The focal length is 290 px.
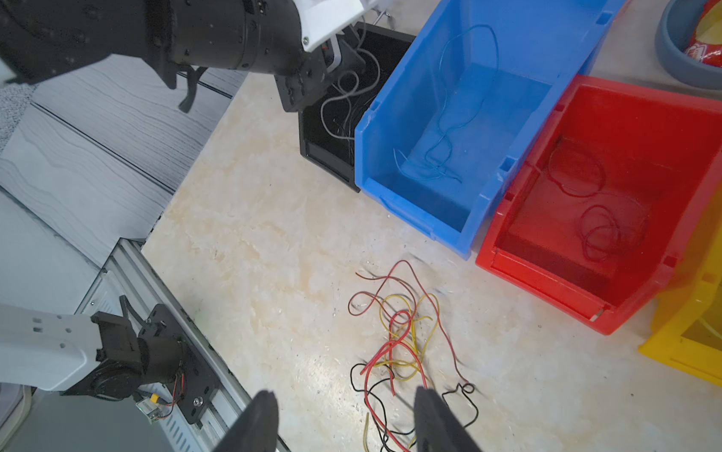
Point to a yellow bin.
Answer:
(696, 357)

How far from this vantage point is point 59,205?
474 millimetres

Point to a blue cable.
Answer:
(444, 142)

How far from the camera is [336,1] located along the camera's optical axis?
0.21 m

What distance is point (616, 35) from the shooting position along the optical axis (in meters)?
0.34

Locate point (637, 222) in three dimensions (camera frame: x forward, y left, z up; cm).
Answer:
(28.8, -26.3, 0.3)

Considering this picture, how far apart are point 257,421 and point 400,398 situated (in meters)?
0.29

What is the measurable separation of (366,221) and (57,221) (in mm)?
554

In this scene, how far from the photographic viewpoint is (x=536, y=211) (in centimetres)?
32.3

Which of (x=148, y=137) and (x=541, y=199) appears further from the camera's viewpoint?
(x=148, y=137)

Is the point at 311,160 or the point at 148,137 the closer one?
the point at 311,160

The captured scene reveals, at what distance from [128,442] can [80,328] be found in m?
0.26

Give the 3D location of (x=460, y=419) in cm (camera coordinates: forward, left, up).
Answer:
(29.8, -10.2, -18.6)

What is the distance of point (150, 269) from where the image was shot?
1.759 ft

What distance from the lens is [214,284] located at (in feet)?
1.53

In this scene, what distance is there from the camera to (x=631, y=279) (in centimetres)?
24.7

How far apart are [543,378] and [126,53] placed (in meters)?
0.41

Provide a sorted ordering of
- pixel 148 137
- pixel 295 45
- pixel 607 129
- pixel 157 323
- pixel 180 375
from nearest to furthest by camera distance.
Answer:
pixel 295 45
pixel 607 129
pixel 180 375
pixel 157 323
pixel 148 137

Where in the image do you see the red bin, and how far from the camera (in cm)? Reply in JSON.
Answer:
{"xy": [541, 278], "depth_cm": 27.2}

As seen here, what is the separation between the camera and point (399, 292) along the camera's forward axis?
355mm
